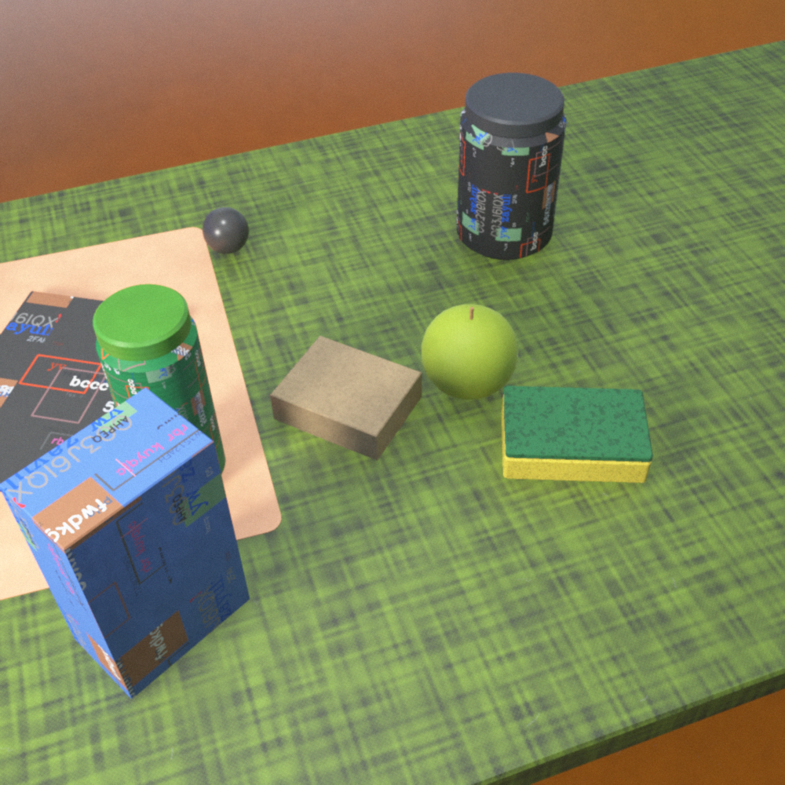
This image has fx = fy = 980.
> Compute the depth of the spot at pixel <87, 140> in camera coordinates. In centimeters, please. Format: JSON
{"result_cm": 242.2}
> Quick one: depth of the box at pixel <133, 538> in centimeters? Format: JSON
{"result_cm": 49.5}
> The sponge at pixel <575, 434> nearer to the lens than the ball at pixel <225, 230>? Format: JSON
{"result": true}
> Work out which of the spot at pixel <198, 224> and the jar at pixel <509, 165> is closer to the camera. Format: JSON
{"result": "jar at pixel <509, 165>"}
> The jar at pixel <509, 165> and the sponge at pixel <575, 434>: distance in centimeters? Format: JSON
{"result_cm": 23.1}
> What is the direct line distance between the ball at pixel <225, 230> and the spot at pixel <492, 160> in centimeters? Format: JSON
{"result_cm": 23.0}
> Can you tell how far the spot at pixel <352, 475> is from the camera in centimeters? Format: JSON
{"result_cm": 68.4}
